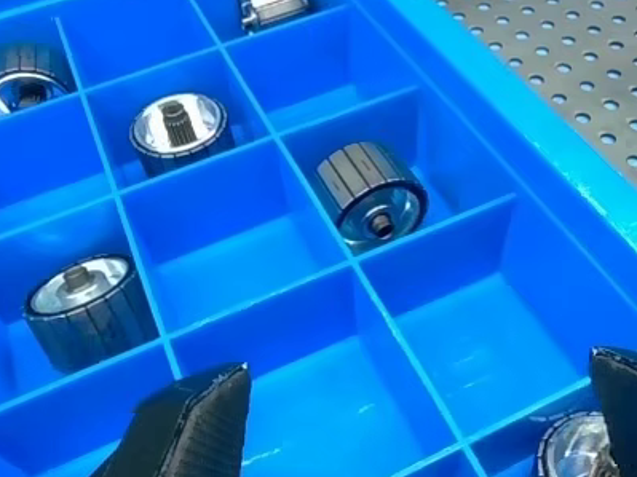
Q1. Answer this for the image: the spot at (208, 287) closer to the camera than the spot at (34, 51)?
A1. yes

Q2. Work out how far the spot at (34, 51) is from the spot at (535, 433). [inches]
A2. 9

Q3. does the camera sit more than 10 inches from the spot at (340, 195)
A3. no

Q4. Tell me if the spot at (115, 233) is beyond 20 inches from the camera.
A4. no

